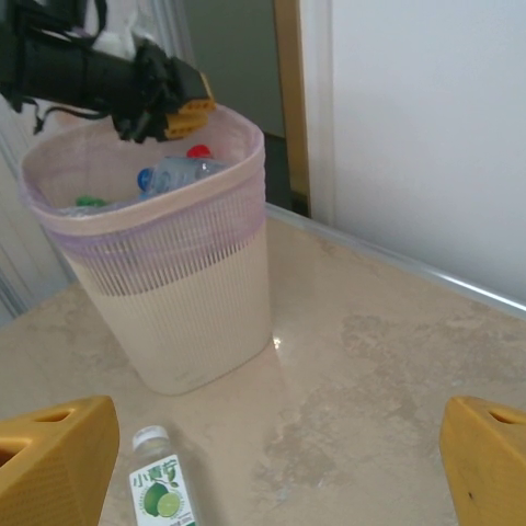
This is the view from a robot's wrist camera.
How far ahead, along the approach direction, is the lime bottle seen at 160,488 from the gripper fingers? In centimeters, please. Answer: Roughly 22.0 cm.
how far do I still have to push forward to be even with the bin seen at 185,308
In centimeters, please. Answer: Roughly 33.2 cm ahead of the tips.
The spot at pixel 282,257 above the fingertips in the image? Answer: Yes.
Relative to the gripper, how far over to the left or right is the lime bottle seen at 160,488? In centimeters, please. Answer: Roughly 12.3 cm left for the lime bottle seen at 160,488.
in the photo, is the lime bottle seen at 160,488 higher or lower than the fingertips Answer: In the photo, the lime bottle seen at 160,488 appears lower than the fingertips.
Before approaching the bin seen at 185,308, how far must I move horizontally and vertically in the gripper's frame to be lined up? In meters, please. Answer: To line the gripper up with the bin seen at 185,308 in its own frame, it should move 0.104 m left and 0.189 m down.
